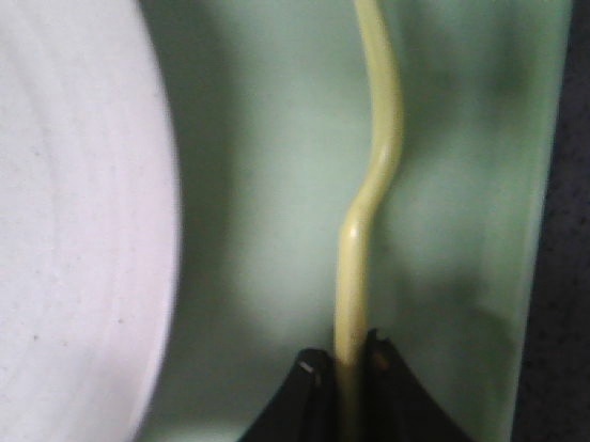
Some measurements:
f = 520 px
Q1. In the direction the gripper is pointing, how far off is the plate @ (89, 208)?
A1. 2.5 centimeters

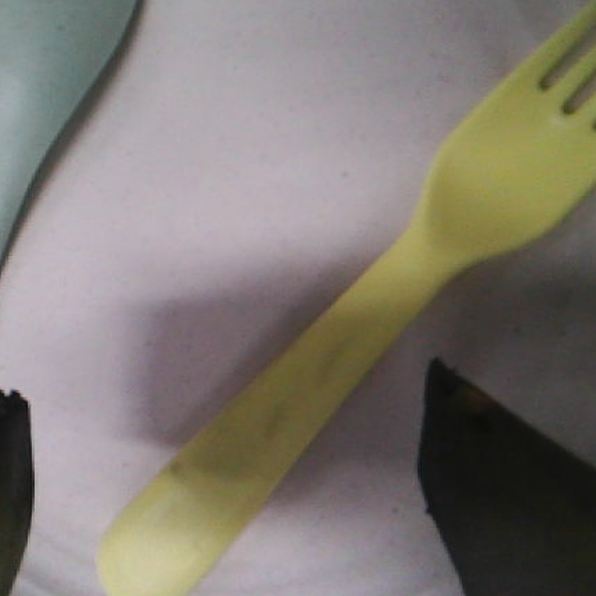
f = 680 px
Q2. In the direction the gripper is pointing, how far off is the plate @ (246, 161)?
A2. 5.2 centimeters

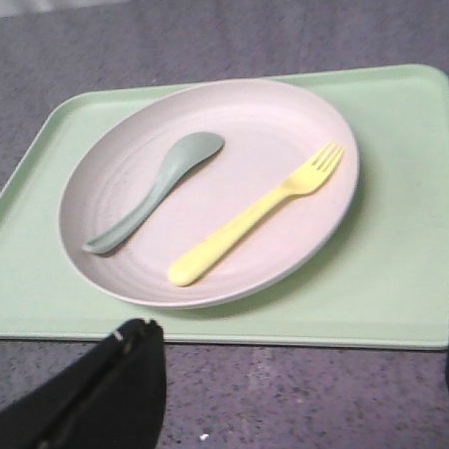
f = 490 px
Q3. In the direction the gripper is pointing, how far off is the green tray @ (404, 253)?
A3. 19.5 centimeters

